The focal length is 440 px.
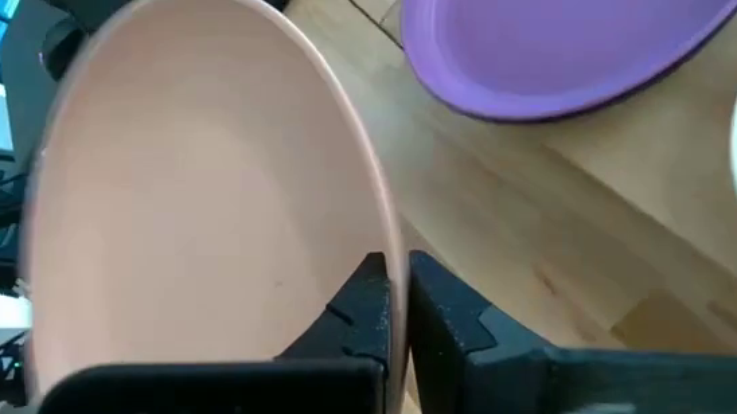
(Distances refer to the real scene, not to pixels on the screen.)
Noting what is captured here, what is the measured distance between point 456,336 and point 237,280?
0.361 feet

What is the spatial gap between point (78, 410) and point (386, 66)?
391mm

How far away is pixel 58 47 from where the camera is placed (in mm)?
717

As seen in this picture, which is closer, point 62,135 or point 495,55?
point 62,135

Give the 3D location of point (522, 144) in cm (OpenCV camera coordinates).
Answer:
(10.9, -4.4, 31.0)

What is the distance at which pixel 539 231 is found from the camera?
0.292 meters

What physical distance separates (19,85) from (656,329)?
1.133m

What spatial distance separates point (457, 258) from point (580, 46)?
6.26 inches

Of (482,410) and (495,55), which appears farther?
(495,55)

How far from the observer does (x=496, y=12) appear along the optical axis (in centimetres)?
29.1

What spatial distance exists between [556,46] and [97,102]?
0.812 feet

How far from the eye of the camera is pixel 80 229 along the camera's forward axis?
192 millimetres

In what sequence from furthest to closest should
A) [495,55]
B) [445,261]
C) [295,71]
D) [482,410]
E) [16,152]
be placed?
[16,152]
[445,261]
[495,55]
[295,71]
[482,410]

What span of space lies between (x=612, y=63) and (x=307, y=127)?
19.3 cm

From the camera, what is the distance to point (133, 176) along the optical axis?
0.180m

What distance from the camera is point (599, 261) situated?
269 mm

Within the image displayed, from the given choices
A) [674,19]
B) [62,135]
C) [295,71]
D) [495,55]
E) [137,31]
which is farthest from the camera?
[495,55]

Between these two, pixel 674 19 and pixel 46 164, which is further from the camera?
pixel 674 19

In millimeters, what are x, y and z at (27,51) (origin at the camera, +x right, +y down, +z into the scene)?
(-724, -329, 885)

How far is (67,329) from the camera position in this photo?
188 millimetres

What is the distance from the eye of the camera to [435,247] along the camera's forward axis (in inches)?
13.13

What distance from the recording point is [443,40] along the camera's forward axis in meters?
0.294

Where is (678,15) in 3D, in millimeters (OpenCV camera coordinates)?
(153, -95, 215)
